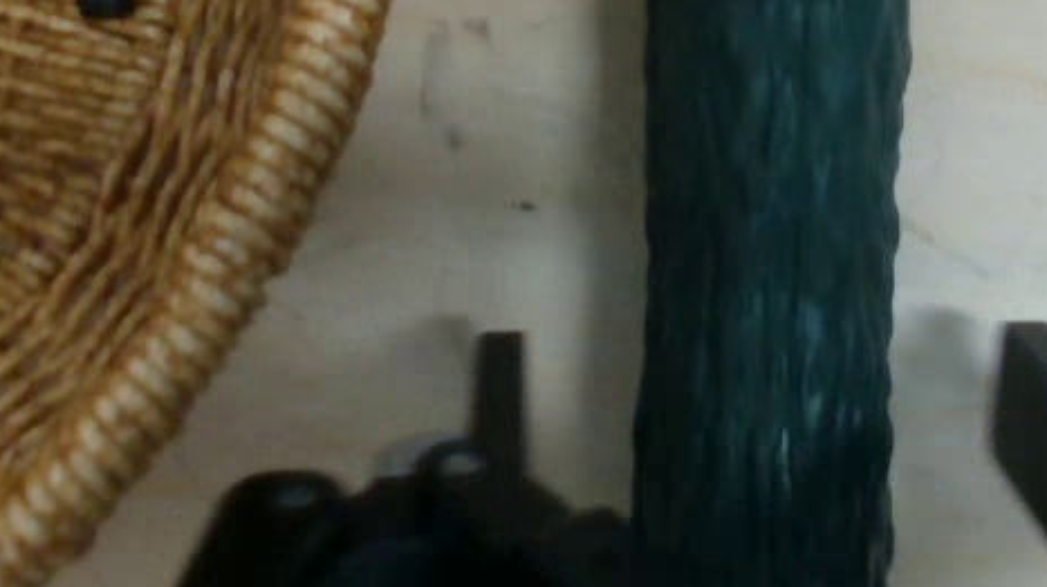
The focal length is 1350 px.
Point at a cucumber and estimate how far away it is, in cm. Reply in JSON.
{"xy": [779, 77], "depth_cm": 18.8}
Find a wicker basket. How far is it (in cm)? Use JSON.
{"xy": [160, 319], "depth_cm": 13.9}
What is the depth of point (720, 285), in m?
0.185
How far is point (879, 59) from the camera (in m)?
0.191
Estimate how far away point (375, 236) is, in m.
0.217
